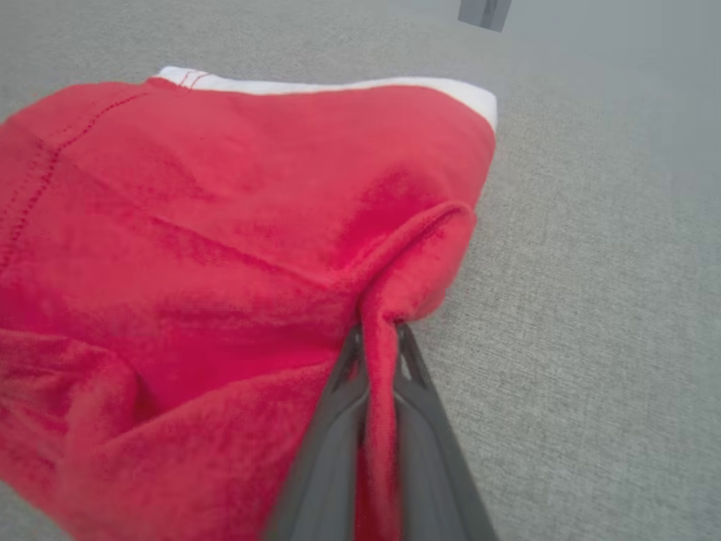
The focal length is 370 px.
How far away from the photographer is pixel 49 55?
267 mm

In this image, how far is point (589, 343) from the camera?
142 mm

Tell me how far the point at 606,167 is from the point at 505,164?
0.063 metres

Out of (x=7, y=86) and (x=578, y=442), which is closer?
(x=578, y=442)

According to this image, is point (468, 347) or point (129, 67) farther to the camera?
point (129, 67)

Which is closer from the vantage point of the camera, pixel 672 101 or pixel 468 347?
pixel 468 347

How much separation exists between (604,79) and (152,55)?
307 mm

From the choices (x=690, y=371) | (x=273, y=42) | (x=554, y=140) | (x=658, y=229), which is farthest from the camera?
(x=273, y=42)

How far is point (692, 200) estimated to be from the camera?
0.652 ft

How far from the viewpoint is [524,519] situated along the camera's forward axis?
10.8 cm

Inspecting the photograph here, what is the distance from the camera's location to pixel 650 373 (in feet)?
0.444

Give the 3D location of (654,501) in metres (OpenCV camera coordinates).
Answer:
(0.097, 0.076, 0.110)

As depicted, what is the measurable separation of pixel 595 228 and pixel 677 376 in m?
0.076

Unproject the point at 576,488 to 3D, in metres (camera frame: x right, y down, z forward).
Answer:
(0.071, 0.071, 0.113)

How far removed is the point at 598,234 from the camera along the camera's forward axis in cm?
17.7

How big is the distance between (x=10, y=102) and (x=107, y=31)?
10.4 cm

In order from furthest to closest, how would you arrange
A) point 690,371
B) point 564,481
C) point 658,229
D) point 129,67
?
point 129,67 > point 658,229 > point 690,371 > point 564,481

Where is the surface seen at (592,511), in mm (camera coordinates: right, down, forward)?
(74, 77, 109)

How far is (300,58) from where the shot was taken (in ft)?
0.888

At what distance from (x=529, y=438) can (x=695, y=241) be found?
0.145m

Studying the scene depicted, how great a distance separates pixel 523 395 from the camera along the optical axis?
12.8cm

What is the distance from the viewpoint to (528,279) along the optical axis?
0.518 ft

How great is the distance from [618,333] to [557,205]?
0.237ft
